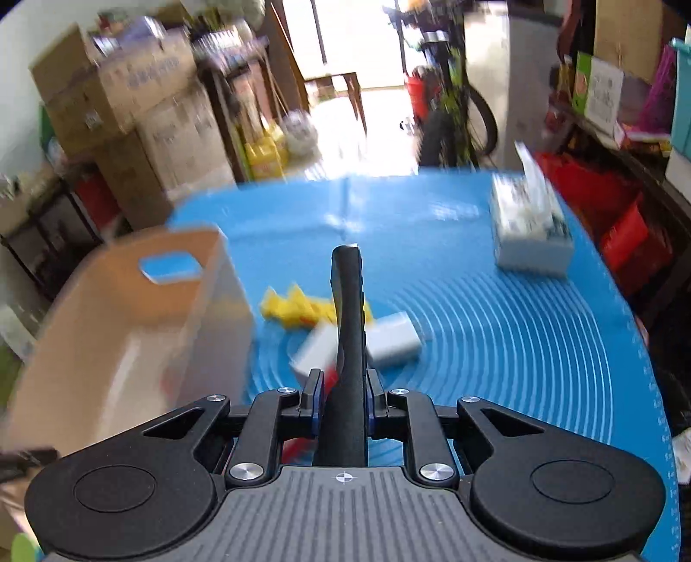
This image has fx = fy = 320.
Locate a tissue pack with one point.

(x=529, y=229)

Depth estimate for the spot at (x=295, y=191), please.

About 502mm.

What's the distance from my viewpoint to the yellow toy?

About 314mm.

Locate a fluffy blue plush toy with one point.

Can't see any fluffy blue plush toy.

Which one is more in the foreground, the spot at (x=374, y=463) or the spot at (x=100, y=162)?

The spot at (x=374, y=463).

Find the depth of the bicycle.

About 763mm.

